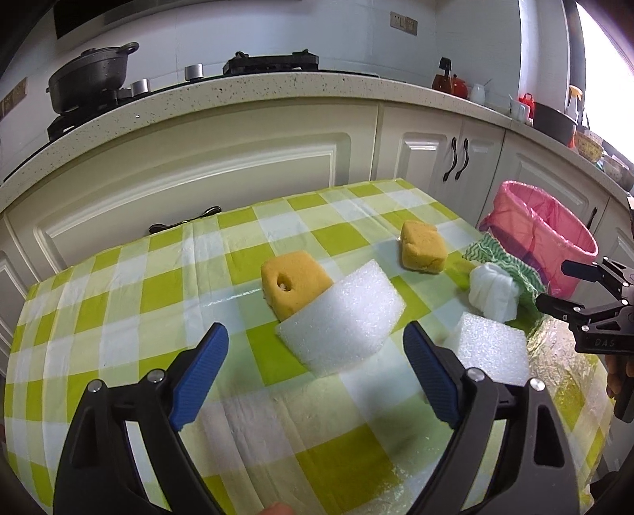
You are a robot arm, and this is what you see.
Of the two, the surface at (390, 100) and the surface at (510, 155), the one nearest the camera is the surface at (390, 100).
The surface at (336, 109) is at a depth of 34.9 centimeters.
The range from the camera to the surface at (514, 255) is 28.7 centimeters.
